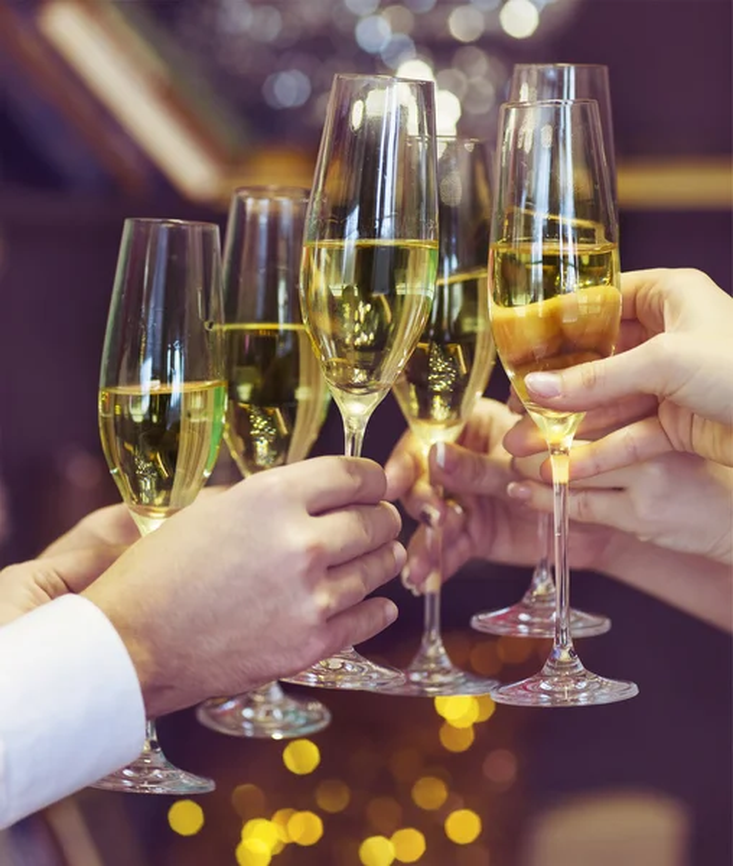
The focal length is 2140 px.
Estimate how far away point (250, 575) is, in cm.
73.8
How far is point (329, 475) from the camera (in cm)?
76.0
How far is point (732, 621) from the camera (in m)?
1.016
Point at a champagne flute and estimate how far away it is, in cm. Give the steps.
Position in the image: (368, 266)
Edge pixels: (342, 686), (381, 75)
Size in pixels = sqrt((381 - 342)^2 + (686 - 75)^2) = 612 px
Actual size ≈ 22.5 cm
Depth = focal length * actual size / size in pixels = 2140 * 22.5 / 612 = 78.7 cm
